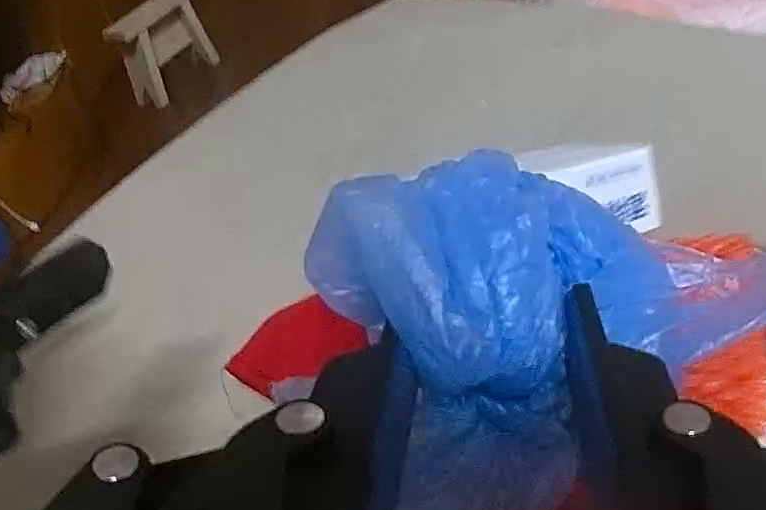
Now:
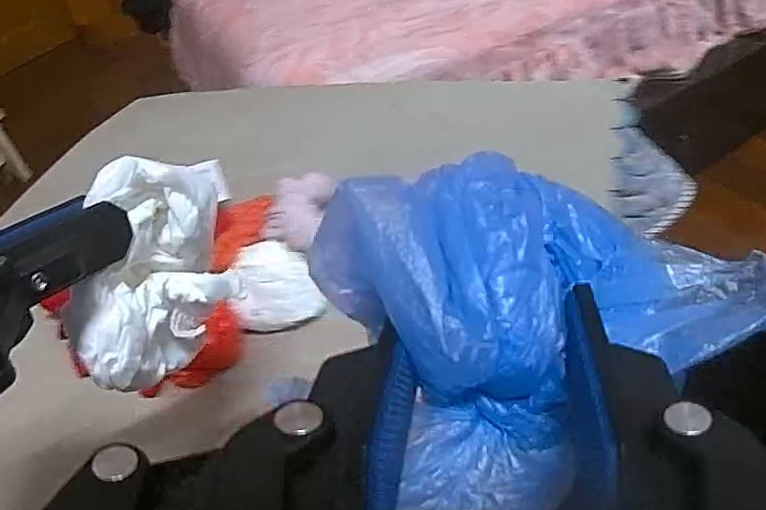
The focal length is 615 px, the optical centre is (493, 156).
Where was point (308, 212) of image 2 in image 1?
out of view
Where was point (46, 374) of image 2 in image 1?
out of view
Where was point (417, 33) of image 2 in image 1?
out of view
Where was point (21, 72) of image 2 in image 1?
out of view
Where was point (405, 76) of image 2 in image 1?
out of view
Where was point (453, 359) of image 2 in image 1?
moved
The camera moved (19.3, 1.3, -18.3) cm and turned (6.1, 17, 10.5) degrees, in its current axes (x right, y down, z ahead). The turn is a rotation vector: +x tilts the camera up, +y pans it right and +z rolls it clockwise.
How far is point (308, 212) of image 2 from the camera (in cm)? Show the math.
Match in image 1: out of view, so can't triangulate
Depth by eye ≈ 37.6 cm
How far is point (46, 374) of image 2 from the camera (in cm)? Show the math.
Match in image 1: out of view, so can't triangulate
Depth by eye ≈ 30.8 cm
